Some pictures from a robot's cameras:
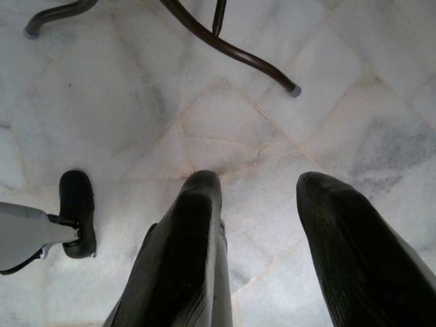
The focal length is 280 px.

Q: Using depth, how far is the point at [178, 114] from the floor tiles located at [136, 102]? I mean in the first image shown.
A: 9.9 cm
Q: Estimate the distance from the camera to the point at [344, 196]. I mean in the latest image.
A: 7.2 cm
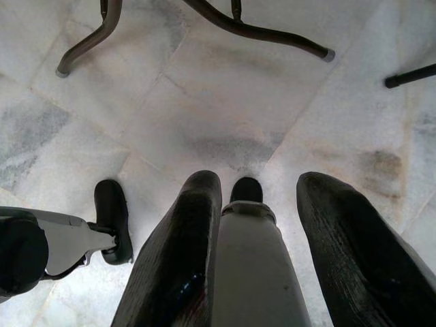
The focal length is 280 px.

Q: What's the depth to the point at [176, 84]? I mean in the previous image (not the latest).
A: 64.2 cm
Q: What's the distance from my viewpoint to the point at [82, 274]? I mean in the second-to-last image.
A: 63.5 cm
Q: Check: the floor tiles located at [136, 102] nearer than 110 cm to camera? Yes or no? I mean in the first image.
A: yes
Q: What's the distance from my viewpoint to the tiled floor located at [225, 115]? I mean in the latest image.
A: 63.1 cm
